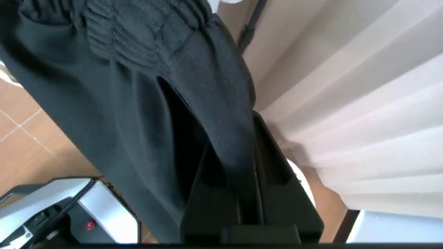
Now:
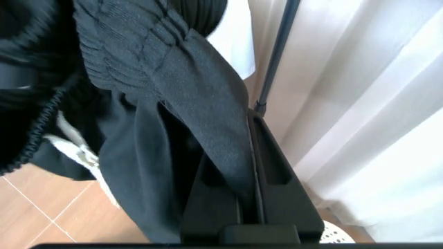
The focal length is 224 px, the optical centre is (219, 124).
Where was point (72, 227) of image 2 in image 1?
[41, 135]
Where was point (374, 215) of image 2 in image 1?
[327, 159]
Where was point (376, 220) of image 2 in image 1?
[328, 164]
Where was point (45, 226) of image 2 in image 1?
[11, 129]
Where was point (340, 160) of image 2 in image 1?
[312, 106]
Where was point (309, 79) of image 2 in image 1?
[304, 15]
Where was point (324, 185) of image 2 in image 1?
[292, 128]
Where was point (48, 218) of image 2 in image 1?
[14, 122]
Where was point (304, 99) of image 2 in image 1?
[294, 36]
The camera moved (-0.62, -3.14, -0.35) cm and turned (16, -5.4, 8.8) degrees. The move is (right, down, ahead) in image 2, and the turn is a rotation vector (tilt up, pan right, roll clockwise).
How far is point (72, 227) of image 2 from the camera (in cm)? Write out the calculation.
Same point in image 1: (41, 135)
Lens distortion: small
Without the rotation = (41, 135) rotated by (-16, 5.4, -8.8) degrees = (71, 223)
Parallax in y = 223 − 227 = -4 px, too small to triangulate
Depth ≈ 108.4 cm
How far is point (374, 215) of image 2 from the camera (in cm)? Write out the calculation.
Same point in image 1: (327, 159)
Lens distortion: small
Without the rotation = (327, 159) rotated by (-16, 5.4, -8.8) degrees = (374, 210)
Parallax in y = 210 − 215 = -5 px, too small to triangulate
Depth ≈ 101.0 cm
